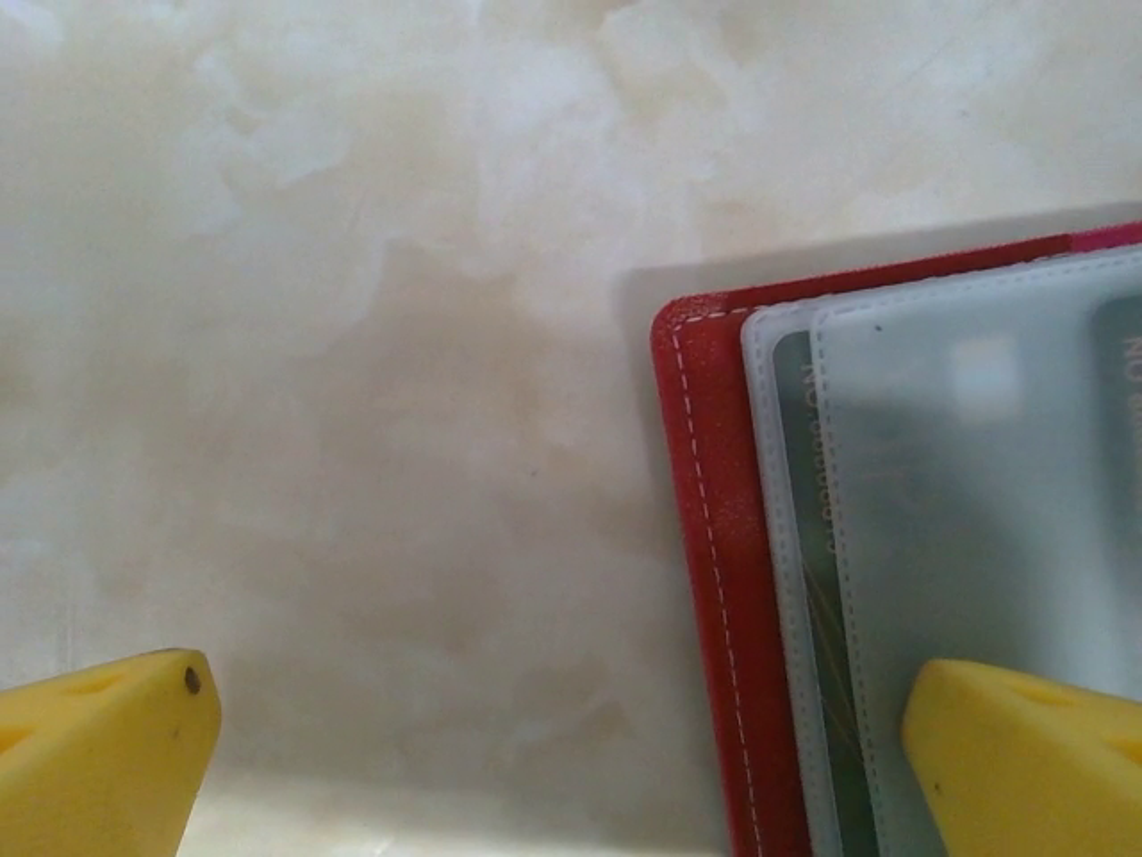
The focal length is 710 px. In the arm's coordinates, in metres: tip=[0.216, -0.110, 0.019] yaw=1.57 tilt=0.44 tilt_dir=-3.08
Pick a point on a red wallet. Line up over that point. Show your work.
Red wallet: pixel (707, 590)
Where the gripper would land: (567, 662)
Gap right in the picture ~ 0.019 m
Gap up in the picture ~ 0.014 m
Picture right, in the arm's axes = (cos(yaw), sin(yaw)) = (cos(1.57), sin(1.57)) = (0.001, 1.000)
Picture up, in the arm's axes = (-sin(yaw), cos(yaw)) = (-1.000, 0.001)
Move = gap right * picture right + gap up * picture up = 0.019 * (0.001, 1.000) + 0.014 * (-1.000, 0.001) = (-0.014, 0.019) m
Target = tip + move = (0.216, -0.110) + (-0.014, 0.019) = (0.202, -0.091) m
Distance to move = sqrt((-0.014)**2 + 0.019**2) = 0.024 m
Lined up before moving (within 0.02 m)? 0.024 >= 0.02, so no
